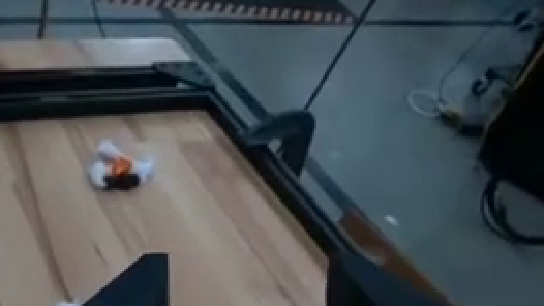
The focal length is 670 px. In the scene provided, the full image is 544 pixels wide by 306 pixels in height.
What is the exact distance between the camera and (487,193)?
2437mm

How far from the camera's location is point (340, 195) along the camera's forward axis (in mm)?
2263

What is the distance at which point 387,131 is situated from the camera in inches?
108.29

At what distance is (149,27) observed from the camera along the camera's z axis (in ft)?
9.796

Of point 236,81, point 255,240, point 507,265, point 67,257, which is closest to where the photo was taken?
point 67,257

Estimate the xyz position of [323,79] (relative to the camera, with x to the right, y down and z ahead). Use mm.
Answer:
(200, -300, 2805)

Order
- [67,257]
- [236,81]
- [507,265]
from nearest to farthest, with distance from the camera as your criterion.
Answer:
[67,257]
[507,265]
[236,81]

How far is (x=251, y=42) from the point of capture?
3.154m

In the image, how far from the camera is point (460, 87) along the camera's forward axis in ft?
10.804

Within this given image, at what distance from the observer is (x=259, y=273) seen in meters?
0.593

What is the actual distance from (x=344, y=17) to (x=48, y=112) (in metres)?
3.129

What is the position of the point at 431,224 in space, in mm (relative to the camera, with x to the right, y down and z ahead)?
(508, 233, 2264)

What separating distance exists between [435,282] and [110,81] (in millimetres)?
1467

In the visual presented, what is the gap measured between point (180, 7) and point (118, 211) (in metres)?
2.748

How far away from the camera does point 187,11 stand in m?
3.249

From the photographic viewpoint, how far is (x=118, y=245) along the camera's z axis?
570 mm

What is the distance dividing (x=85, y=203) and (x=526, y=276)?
185.9 cm

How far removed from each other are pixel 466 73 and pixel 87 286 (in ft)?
10.465

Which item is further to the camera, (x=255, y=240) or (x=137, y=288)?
(x=255, y=240)

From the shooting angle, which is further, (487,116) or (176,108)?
(487,116)

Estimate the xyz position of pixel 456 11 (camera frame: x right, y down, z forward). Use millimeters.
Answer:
(1105, -866, 4290)

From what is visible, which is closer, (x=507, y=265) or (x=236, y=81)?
(x=507, y=265)

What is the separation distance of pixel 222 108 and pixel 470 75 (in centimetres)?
288.0
